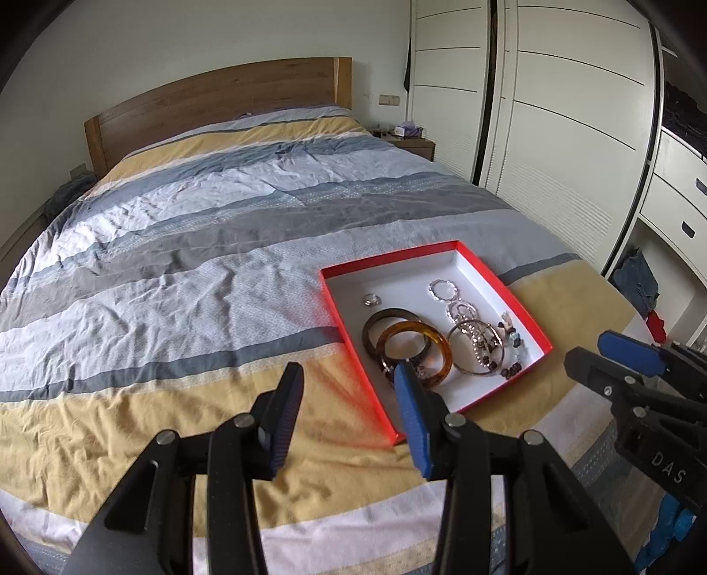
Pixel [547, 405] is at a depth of 21 centimeters.
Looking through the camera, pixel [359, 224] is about 45 centimeters away.
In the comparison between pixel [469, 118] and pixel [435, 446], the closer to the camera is pixel [435, 446].
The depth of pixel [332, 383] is 25 centimeters.
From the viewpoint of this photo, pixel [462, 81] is 112 centimeters away.
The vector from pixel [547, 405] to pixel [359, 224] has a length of 39 centimeters.
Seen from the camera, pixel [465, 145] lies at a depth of 134 centimeters.
